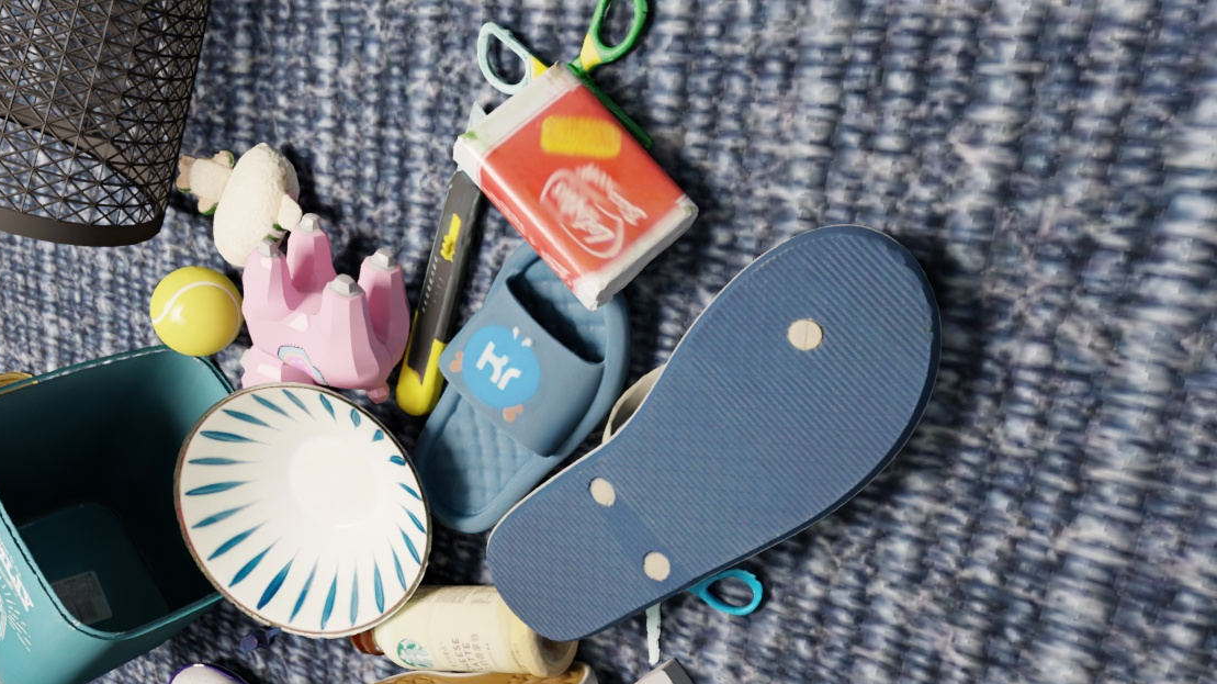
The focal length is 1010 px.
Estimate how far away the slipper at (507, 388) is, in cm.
59.9
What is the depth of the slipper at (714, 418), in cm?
53.5
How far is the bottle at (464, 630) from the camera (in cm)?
66.0
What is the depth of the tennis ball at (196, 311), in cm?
73.3
